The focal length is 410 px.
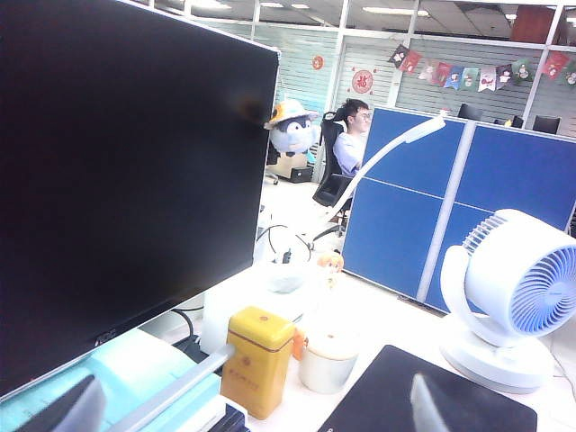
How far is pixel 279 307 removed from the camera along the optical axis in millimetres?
670

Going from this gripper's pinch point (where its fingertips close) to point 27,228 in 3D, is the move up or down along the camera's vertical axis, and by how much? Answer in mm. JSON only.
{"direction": "up", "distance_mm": 29}

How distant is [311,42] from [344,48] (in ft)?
1.457

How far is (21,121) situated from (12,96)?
0.017 meters

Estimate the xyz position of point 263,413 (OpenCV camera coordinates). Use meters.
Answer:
(-0.046, 0.278, 0.580)

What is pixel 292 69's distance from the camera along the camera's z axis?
5541mm

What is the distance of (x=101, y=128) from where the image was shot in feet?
1.128

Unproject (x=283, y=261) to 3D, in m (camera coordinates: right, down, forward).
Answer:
(-0.024, 0.091, 0.833)

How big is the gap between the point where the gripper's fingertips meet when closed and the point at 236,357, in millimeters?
514

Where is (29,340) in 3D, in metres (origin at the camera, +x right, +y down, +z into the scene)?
(-0.220, 0.102, 0.338)

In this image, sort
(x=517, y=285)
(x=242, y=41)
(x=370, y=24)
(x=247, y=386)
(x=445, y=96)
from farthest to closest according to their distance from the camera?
(x=370, y=24) > (x=445, y=96) > (x=517, y=285) > (x=247, y=386) > (x=242, y=41)

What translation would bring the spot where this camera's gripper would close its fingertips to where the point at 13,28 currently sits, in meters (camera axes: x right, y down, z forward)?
(-0.175, -0.161, 0.170)

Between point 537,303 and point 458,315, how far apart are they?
0.130m

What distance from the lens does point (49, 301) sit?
0.346m

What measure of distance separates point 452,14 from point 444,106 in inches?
46.58

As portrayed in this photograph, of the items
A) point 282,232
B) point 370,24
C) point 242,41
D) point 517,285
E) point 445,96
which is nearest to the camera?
point 242,41

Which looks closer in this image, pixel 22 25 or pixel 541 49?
pixel 22 25

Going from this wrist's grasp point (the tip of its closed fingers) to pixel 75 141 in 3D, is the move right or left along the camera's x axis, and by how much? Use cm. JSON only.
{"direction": "left", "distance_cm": 16.6}

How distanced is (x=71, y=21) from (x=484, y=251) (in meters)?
0.648

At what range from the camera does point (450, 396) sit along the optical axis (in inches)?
27.12

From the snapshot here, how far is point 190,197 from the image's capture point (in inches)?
18.37

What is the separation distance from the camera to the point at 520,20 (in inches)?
172.49

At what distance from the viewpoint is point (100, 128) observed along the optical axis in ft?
1.128

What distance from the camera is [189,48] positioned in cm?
40.4

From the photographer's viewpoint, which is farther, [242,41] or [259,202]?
[259,202]

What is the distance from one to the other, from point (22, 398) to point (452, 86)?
5.084 meters
